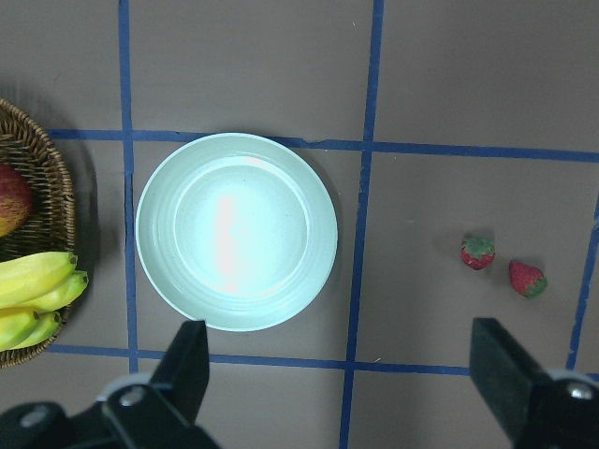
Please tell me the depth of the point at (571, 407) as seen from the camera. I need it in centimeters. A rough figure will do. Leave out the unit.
9
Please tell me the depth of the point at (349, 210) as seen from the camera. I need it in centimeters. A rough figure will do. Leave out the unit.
44
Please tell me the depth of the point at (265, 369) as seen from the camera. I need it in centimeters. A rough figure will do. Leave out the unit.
48
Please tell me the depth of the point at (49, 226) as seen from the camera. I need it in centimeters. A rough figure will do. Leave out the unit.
44
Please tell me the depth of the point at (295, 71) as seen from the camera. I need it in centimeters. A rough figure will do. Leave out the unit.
42
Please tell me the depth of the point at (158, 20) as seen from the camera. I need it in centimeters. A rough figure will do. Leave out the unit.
41
